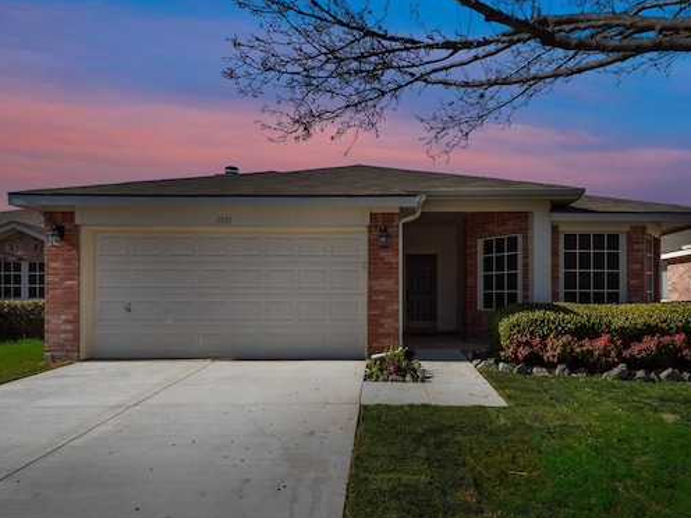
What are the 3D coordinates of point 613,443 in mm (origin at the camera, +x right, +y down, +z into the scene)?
(2582, 1776, 5159)

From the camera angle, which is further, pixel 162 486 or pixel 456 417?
pixel 456 417

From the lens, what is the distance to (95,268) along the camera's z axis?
10348 millimetres

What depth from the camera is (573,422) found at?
5.85m

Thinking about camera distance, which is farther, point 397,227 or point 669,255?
point 669,255

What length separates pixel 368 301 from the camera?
33.0 ft

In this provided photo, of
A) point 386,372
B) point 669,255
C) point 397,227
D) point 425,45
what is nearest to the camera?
point 425,45

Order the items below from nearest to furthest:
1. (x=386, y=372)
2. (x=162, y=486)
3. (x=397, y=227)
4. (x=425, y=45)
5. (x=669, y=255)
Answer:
(x=162, y=486) < (x=425, y=45) < (x=386, y=372) < (x=397, y=227) < (x=669, y=255)

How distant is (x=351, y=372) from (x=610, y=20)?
6099 mm

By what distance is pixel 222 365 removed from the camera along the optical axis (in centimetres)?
968

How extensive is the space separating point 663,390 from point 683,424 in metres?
1.98

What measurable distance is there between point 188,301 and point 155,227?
1535 mm

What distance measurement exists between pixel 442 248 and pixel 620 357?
6274 millimetres

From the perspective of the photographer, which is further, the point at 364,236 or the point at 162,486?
the point at 364,236

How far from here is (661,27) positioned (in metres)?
4.88

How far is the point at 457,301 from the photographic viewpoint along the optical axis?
14383 millimetres

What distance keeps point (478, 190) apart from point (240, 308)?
5110 mm

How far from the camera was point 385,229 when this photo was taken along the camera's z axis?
1002 centimetres

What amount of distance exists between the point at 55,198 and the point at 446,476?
8628mm

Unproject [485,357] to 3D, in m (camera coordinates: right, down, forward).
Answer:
(2.58, 1.80, 9.91)

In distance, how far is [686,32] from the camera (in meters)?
5.01

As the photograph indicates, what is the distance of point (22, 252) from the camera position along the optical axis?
16.9 metres

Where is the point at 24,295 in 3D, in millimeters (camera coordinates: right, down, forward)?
(-9847, 1132, 16772)
